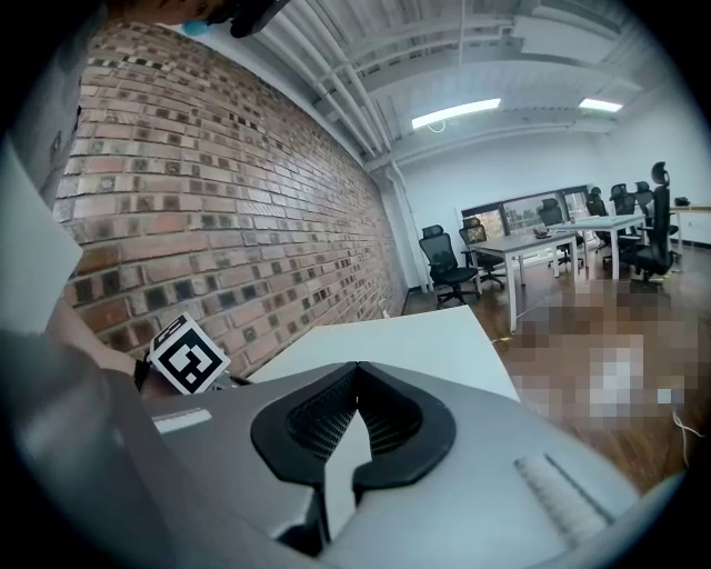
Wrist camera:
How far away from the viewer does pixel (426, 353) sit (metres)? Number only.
0.32

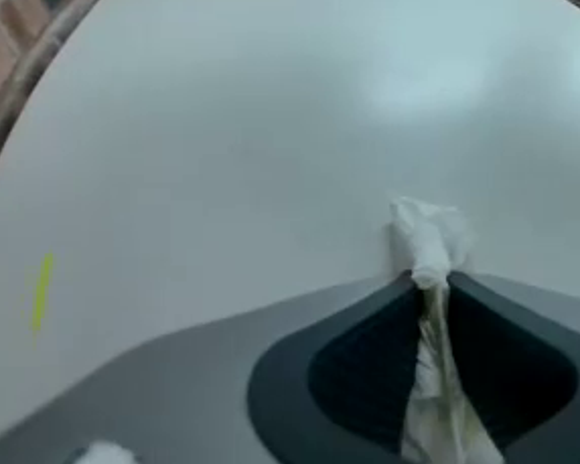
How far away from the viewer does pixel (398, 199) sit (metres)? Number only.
0.14

